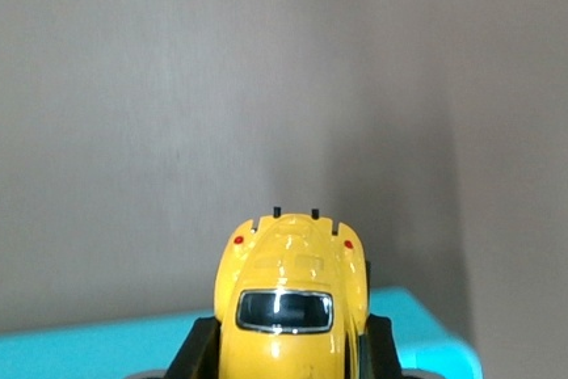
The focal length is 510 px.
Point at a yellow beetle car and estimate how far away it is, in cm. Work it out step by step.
Location: (290, 290)
Edges: (221, 335), (360, 335)
Size in the image = 360 - 221 = 139 px
Real size ~ 3.8 cm
Depth = focal length * real size / size in the image = 510 * 3.8 / 139 = 13.9 cm
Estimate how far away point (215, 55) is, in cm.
29.7
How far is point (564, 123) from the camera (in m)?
0.308
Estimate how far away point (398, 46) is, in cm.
30.1
